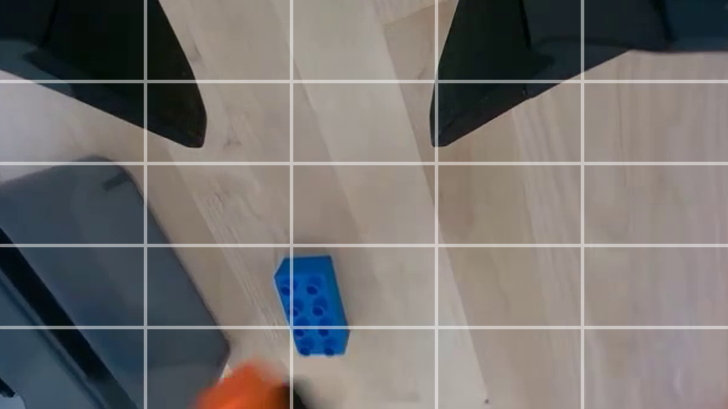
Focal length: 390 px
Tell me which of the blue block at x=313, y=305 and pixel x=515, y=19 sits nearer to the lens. Going with pixel x=515, y=19.
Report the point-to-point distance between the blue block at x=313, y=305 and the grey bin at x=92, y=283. About 11.5 cm apart.
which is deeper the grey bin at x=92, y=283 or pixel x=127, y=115 The grey bin at x=92, y=283 lies farther out.
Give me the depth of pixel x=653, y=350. I'd say 23.3 cm.
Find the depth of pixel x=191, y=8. Looks like 18.8 cm.
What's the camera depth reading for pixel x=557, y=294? Looks like 22.7 cm.
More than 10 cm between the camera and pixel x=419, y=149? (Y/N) Y
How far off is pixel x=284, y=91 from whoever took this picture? I'd estimate 19.9 cm.
